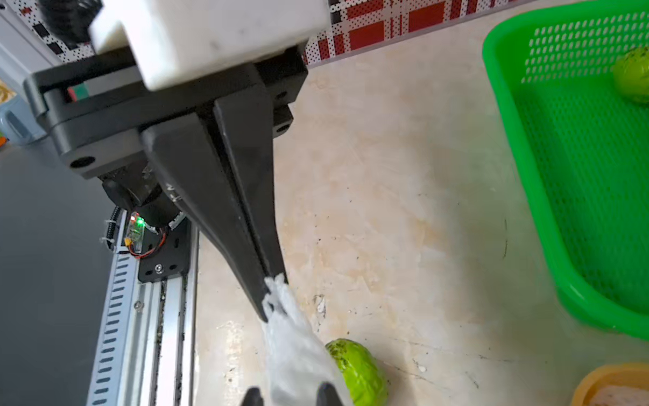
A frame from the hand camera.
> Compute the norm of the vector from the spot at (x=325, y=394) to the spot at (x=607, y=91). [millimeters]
589 mm
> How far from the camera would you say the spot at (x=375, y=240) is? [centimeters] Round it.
46 cm
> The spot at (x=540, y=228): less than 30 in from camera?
Yes
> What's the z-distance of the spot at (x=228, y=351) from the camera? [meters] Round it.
0.40 m
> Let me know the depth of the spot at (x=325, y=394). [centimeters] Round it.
9 cm
